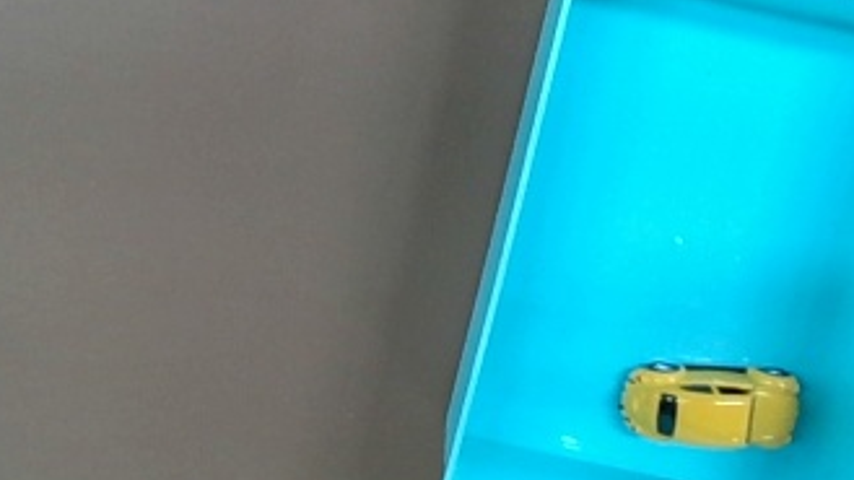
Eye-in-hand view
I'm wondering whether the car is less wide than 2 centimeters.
No.

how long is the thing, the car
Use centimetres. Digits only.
10.4

